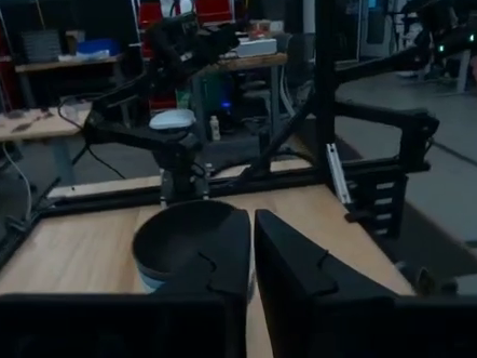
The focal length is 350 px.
How much more must the gripper move forward for its fingers to be level with the black bowl located at x=169, y=237?
Looks like 12.9 in.
How far must the arm move sideways so the gripper is aligned with the black bowl located at x=169, y=237?
Roughly 3.4 in to the left.
